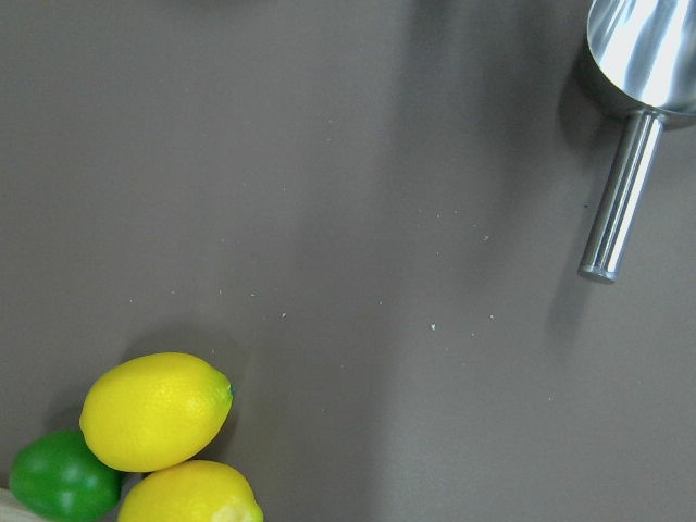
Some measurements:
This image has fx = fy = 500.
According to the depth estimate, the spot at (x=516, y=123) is 322 millimeters from the camera.
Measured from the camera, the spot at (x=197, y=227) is 346 millimeters away.
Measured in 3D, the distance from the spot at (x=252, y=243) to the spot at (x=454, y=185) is 139 millimeters.
